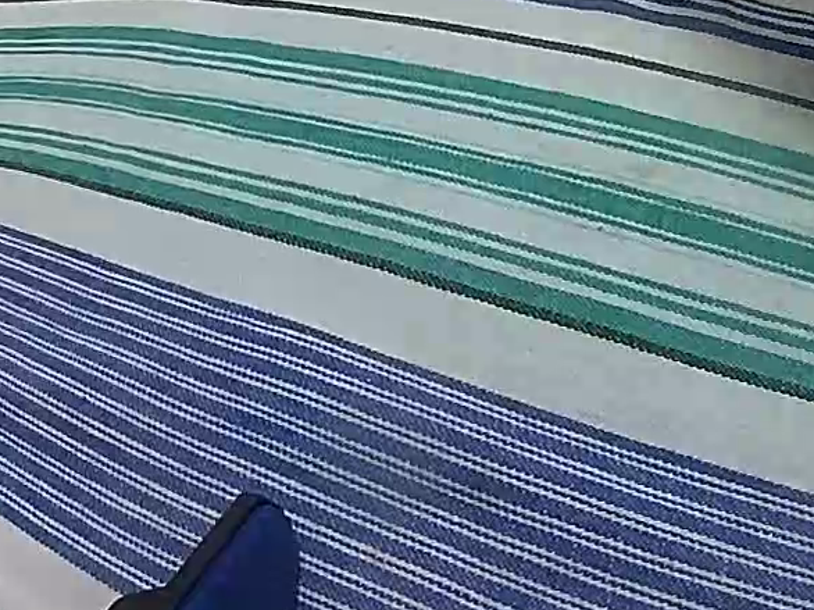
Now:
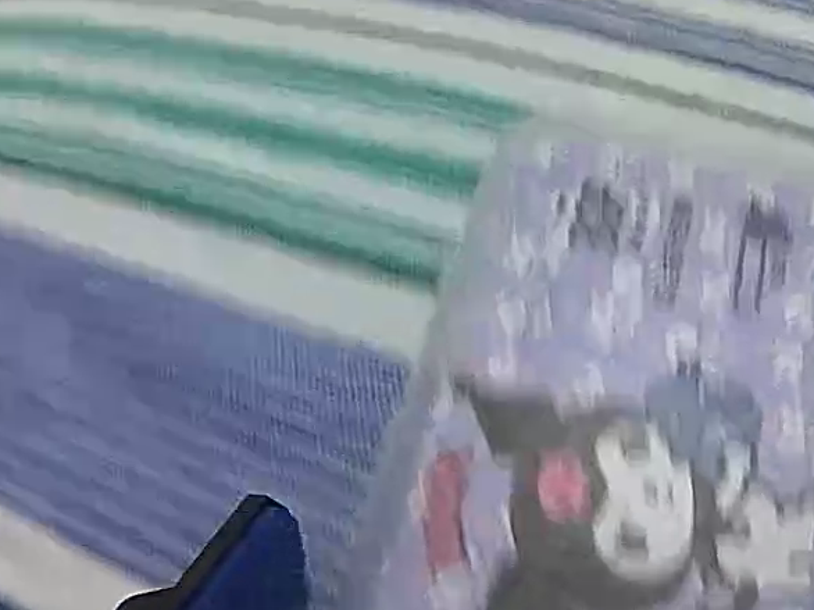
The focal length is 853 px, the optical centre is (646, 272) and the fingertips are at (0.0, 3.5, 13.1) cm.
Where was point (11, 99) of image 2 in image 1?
[68, 106]
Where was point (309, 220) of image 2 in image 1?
[345, 226]
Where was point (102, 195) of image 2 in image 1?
[138, 207]
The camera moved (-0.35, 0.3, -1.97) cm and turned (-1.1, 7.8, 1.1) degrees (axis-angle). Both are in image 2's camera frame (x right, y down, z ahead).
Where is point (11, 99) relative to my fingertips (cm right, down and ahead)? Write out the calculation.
Same point in image 1: (68, 106)
Lens distortion: too large to triangulate
Depth ≈ 16.8 cm
Right of the camera ≈ -16.1 cm
Down from the camera ≈ -4.4 cm
Offset = (right, down, depth) - fingertips = (-16.1, -4.4, 16.8) - (0.0, 3.5, 13.1) = (-16.1, -7.9, 3.7) cm
Is that point where the fingertips would close? no
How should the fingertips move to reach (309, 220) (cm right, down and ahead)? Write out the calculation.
Same point in image 1: (345, 226)
Lens distortion: too large to triangulate
Depth ≈ 15.6 cm
Right of the camera ≈ -6.5 cm
Down from the camera ≈ -1.0 cm
Offset = (right, down, depth) - fingertips = (-6.5, -1.0, 15.6) - (0.0, 3.5, 13.1) = (-6.5, -4.5, 2.5) cm
Is that point where the fingertips would close? no
